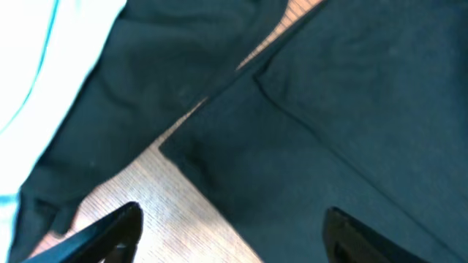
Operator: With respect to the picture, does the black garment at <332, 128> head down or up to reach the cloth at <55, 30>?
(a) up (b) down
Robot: a
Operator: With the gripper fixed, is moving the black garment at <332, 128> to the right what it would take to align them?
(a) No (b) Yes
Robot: a
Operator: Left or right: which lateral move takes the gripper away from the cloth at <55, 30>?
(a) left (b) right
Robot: b
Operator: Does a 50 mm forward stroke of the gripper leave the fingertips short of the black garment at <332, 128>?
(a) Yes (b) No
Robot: a
